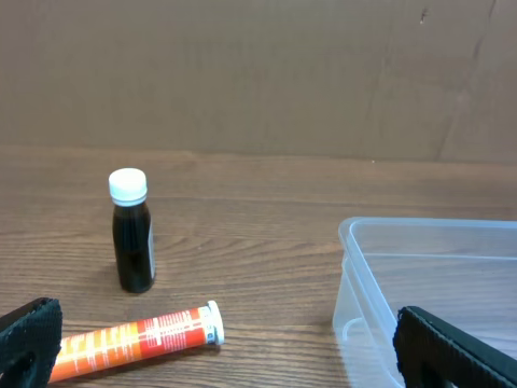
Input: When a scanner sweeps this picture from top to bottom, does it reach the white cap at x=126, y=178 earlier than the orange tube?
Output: yes
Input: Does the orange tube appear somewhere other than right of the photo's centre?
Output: yes
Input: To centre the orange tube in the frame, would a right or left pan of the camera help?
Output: left
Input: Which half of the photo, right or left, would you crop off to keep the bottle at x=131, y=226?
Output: right
